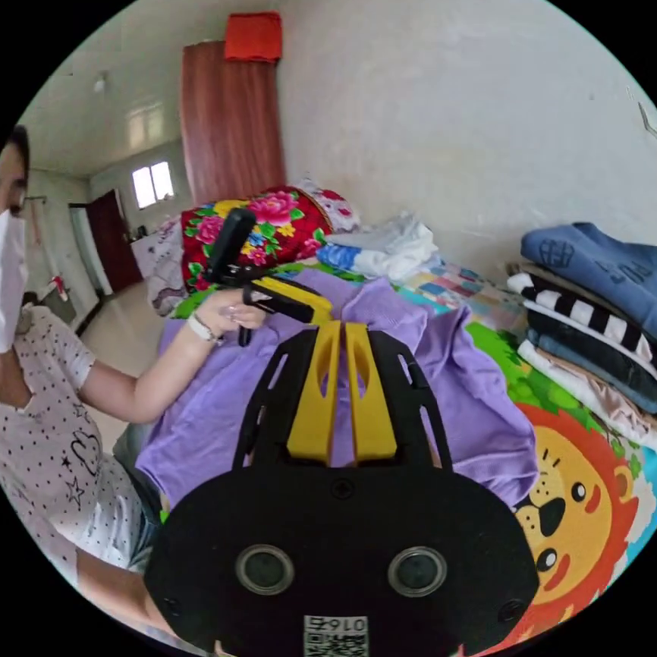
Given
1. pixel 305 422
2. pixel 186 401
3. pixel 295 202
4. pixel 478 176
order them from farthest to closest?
pixel 295 202 → pixel 478 176 → pixel 186 401 → pixel 305 422

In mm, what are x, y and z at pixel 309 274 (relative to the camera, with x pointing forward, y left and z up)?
(752, 71, 194)

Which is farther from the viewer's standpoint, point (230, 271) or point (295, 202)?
point (295, 202)

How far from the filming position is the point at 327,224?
993mm

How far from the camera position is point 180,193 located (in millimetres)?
3386

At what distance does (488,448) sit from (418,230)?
72.4 centimetres

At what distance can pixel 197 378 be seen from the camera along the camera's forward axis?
0.399 metres

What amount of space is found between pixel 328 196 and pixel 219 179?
2.999 feet

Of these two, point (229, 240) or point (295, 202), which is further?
point (295, 202)

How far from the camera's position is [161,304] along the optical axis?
73.7 centimetres

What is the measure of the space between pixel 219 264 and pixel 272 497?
0.974ft

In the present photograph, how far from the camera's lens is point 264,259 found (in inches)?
35.13

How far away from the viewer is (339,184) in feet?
3.616

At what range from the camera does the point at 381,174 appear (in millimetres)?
849

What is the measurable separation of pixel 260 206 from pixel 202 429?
1.086m

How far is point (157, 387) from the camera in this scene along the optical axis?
327 mm

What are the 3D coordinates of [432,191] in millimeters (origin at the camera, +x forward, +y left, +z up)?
(697, -414, 557)

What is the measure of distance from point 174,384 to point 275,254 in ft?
2.353

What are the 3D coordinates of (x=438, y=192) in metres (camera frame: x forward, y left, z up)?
(0.678, -0.431, 0.544)

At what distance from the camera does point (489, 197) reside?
20.52 inches

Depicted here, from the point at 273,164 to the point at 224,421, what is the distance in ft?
5.969

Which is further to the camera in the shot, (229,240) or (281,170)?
(281,170)

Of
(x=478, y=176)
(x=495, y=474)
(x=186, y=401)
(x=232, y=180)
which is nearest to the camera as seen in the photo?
(x=495, y=474)
